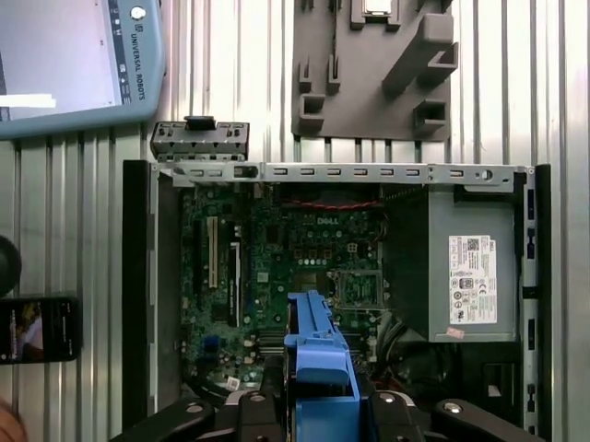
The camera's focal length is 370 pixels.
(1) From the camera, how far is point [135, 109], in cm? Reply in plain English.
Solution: Seen from the camera, point [135, 109] lies at a depth of 42.9 centimeters.
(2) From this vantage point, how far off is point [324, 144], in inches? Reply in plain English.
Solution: The depth of point [324, 144] is 18.5 inches.
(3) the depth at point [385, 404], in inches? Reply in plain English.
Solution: The depth of point [385, 404] is 4.3 inches.
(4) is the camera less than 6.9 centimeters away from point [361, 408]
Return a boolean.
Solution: false
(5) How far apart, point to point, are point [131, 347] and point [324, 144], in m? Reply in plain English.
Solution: Point [131, 347] and point [324, 144] are 0.320 meters apart.
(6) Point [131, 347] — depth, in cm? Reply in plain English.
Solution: Relative to the camera, point [131, 347] sits at a depth of 29.4 centimeters.
